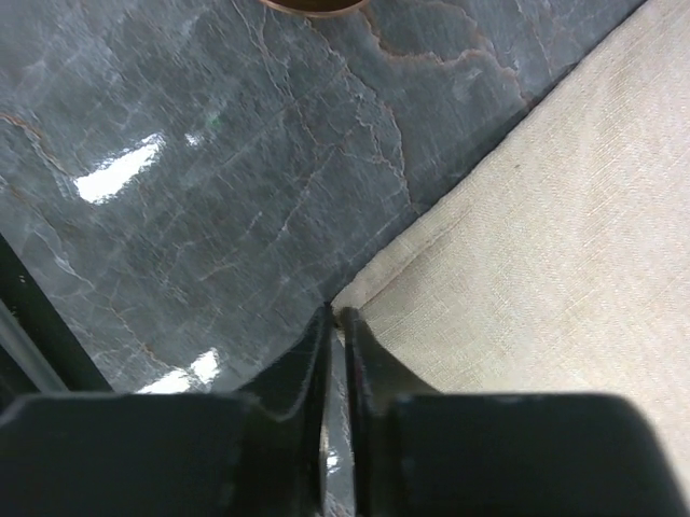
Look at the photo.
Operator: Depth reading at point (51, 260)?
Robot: Around 0.133 m
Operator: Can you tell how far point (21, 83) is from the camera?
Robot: Around 0.123 m
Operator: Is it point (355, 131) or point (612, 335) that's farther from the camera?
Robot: Point (612, 335)
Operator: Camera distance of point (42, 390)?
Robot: Around 0.143 m
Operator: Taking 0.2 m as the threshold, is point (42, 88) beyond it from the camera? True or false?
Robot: False
